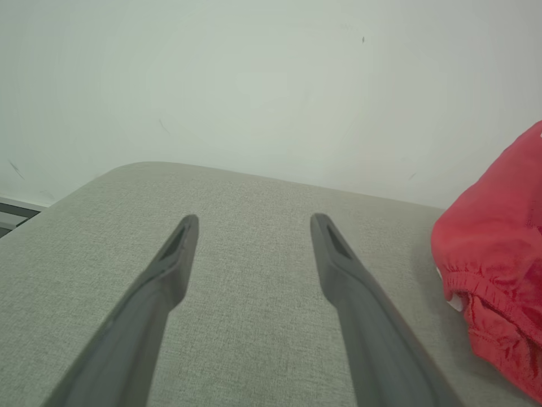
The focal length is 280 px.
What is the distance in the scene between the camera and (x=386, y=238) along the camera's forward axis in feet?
1.137

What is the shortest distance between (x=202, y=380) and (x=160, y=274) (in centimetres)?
14.5

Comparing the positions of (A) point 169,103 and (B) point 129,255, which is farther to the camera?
(A) point 169,103

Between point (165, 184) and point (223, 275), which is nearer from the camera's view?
point (223, 275)

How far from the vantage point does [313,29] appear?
0.527 m

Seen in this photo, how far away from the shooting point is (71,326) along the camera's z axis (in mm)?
194

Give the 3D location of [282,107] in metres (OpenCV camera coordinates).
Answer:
(0.024, -0.202, 0.587)

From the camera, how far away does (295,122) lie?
597mm

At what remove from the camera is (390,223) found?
0.386m

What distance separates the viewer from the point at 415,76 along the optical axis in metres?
0.546

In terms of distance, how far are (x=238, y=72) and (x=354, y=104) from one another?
9.66 inches

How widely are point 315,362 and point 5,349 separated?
229 millimetres

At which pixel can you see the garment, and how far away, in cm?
(527, 238), 24.3 cm

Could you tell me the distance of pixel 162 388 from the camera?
0.557 ft

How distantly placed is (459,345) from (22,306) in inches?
14.39

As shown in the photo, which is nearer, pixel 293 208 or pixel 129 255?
pixel 129 255

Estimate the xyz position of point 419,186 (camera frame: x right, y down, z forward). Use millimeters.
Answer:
(331, -37, 635)

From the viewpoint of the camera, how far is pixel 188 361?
0.187 metres
